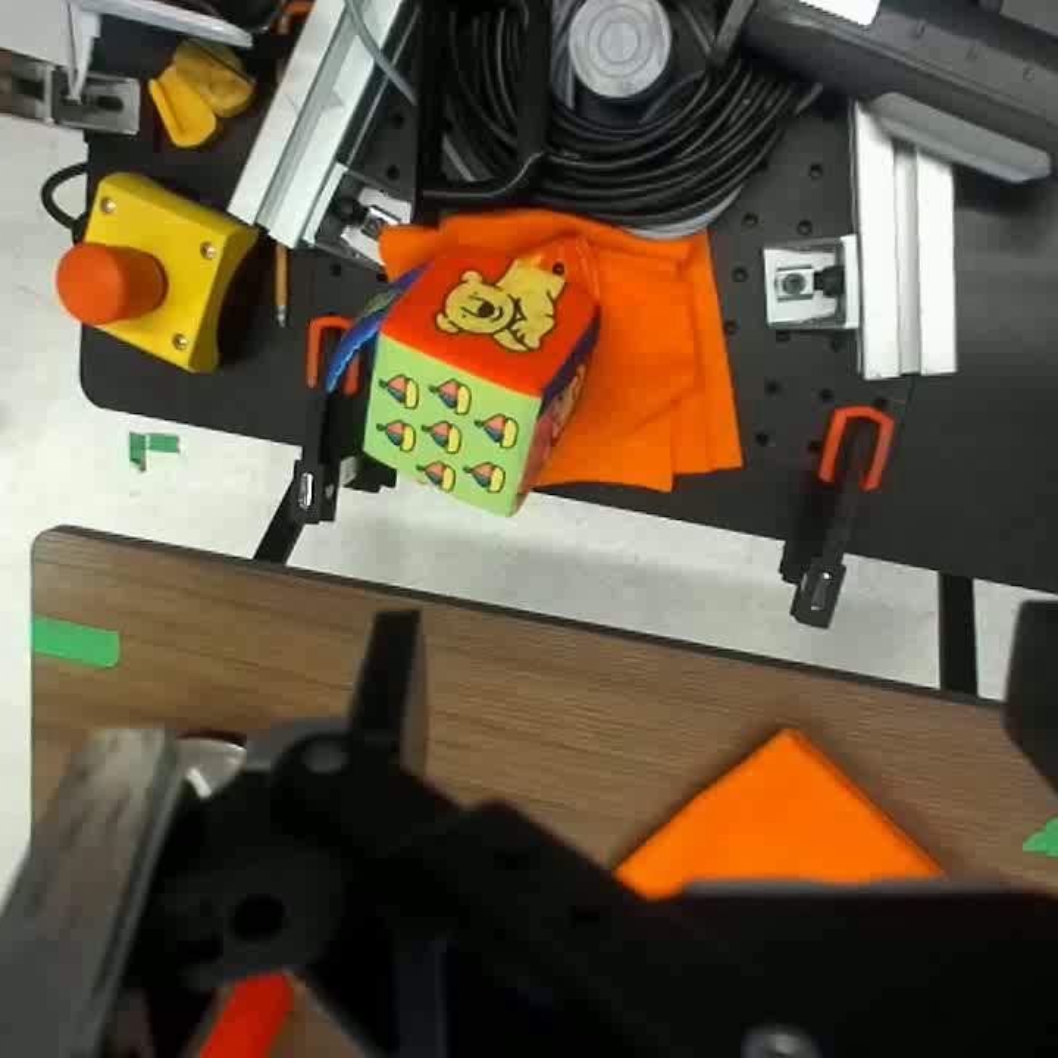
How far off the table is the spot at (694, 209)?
0.019 meters
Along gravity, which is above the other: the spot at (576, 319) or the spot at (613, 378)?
the spot at (576, 319)
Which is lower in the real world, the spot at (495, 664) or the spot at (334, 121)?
the spot at (495, 664)
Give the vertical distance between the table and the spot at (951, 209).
0.017 meters
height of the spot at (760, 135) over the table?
0.025 meters
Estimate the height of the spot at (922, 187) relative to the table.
0.019 meters
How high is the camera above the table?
0.553 meters
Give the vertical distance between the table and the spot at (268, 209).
0.027 meters
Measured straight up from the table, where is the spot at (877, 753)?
0.000 meters
